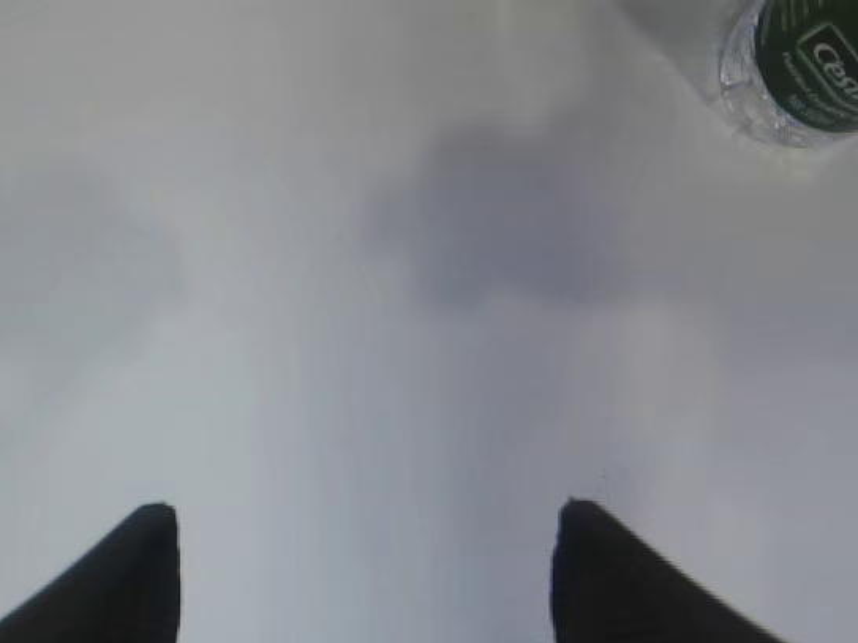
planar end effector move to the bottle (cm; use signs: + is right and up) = 14, 7
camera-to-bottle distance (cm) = 25
